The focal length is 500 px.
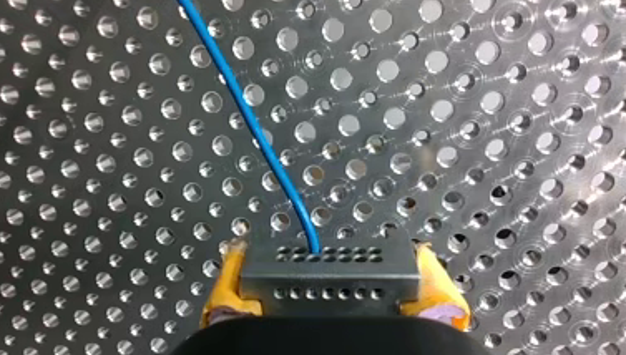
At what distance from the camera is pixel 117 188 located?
24.8 cm

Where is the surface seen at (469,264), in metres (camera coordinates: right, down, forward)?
(0.071, 0.040, 0.226)

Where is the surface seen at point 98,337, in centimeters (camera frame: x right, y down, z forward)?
(-11.7, 8.7, 27.2)

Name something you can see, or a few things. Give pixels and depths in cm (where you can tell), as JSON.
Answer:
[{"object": "blue cable", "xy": [249, 125]}, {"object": "grey connector", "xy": [329, 271], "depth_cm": 11.7}]

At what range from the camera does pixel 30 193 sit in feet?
0.850

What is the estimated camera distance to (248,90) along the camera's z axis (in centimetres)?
22.4

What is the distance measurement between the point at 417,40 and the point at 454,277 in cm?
10.7

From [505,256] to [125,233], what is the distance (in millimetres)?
184

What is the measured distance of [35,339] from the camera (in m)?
0.281

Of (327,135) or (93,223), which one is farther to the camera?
(93,223)

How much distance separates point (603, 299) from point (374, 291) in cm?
15.7

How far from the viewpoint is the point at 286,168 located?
9.09 inches

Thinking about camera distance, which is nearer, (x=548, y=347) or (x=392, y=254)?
(x=392, y=254)

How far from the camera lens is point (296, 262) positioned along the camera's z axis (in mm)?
121

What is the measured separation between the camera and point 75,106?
243 mm

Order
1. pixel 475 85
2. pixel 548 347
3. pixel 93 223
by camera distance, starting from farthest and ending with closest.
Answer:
pixel 93 223 → pixel 548 347 → pixel 475 85

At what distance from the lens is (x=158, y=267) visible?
10.04 inches

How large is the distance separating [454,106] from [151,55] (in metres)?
0.135
